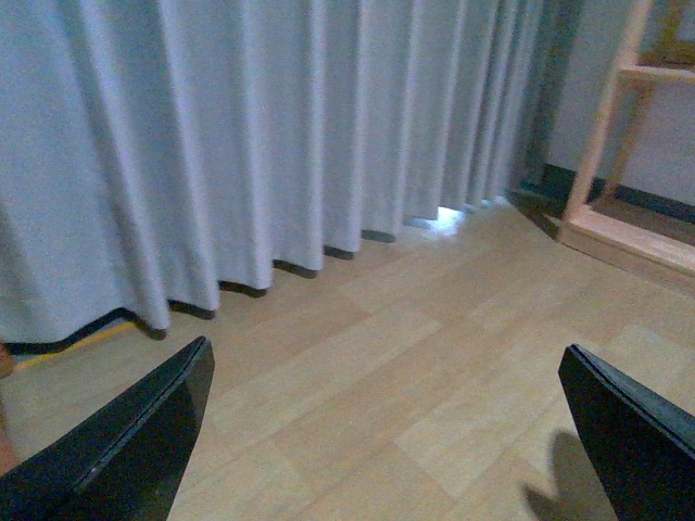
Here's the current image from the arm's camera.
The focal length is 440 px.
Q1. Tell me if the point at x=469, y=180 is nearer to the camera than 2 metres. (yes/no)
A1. Yes

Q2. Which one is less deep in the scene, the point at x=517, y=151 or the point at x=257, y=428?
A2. It's the point at x=257, y=428.

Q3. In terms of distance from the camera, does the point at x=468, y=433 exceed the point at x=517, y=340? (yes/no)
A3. No

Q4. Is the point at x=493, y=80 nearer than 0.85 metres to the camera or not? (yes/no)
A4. No

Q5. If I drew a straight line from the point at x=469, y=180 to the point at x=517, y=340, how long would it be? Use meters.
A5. Looks like 0.658 metres.

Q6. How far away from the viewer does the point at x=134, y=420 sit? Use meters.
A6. 0.071 metres.

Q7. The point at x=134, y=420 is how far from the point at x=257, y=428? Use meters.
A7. About 0.651 metres.

